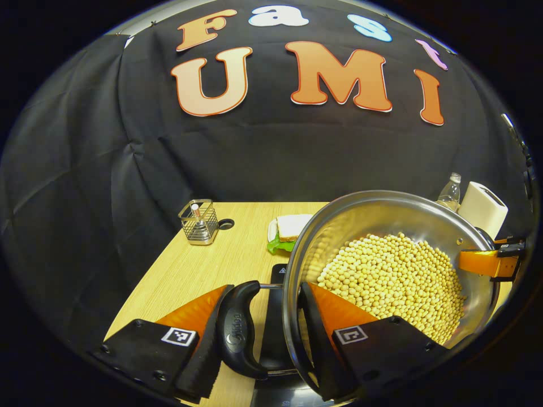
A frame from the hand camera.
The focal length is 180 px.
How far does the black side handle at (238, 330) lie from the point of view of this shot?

2.9 in

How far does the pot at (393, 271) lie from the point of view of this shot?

6.7 in

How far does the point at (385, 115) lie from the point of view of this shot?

18.3 in

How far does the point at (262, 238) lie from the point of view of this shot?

20.6 in

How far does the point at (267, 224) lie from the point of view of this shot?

23.1 in

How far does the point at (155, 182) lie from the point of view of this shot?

27.1 in

